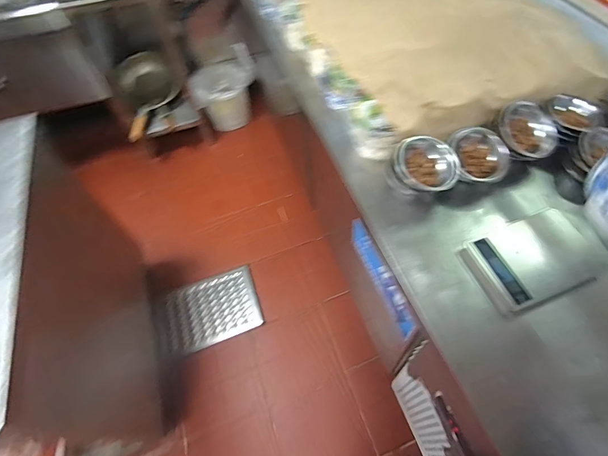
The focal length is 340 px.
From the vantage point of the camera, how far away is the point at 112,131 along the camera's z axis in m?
1.761

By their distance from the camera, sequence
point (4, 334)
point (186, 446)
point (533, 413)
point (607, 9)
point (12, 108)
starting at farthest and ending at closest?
1. point (12, 108)
2. point (186, 446)
3. point (607, 9)
4. point (4, 334)
5. point (533, 413)

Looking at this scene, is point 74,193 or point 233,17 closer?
point 74,193

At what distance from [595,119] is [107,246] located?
1568 millimetres

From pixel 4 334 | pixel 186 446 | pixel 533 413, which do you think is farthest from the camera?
pixel 186 446

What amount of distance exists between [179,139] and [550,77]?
1.651 meters

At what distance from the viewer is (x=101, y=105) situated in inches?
67.86

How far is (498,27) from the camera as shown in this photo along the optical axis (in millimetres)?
820

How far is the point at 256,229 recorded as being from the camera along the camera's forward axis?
1.737m

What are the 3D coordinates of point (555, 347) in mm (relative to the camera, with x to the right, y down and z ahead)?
(429, 205, 544)

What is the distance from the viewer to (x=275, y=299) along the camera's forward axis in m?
1.556

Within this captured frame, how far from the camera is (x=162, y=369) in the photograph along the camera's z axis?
1.340 metres

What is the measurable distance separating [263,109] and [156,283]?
3.579 ft

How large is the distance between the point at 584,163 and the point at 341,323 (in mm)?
975

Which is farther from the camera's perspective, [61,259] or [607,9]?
[61,259]

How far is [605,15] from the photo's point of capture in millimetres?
834

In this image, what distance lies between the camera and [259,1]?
1122 millimetres

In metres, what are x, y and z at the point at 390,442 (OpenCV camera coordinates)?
(0.302, 0.738, 1.158)

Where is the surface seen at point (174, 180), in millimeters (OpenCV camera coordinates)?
(-639, -235, 1798)

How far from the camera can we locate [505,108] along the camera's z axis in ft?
2.383

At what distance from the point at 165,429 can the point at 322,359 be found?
583 mm

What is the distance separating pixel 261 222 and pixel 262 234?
6.2 cm

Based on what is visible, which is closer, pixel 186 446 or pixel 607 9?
pixel 607 9
